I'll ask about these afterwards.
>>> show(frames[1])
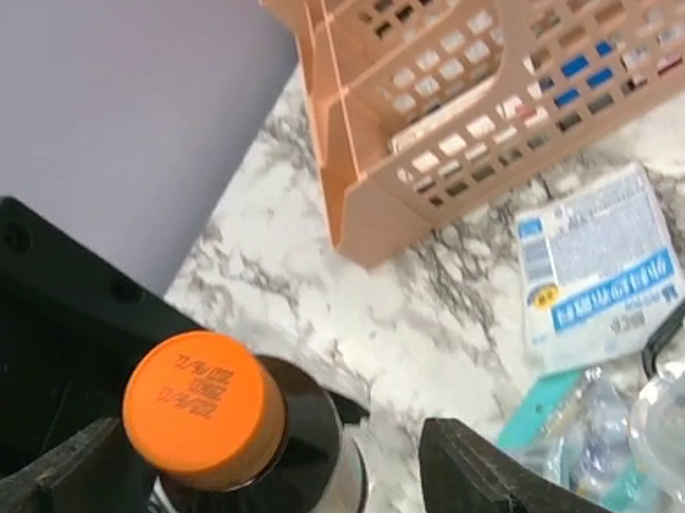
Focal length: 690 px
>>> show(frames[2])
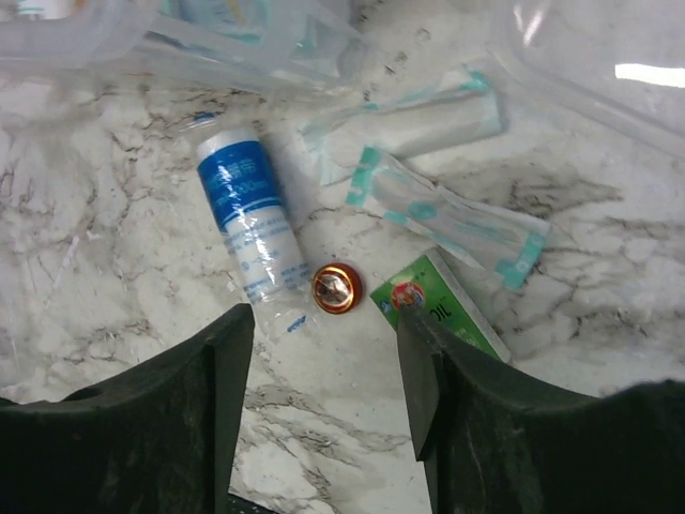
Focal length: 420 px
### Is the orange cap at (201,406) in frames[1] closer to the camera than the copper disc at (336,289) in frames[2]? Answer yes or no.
yes

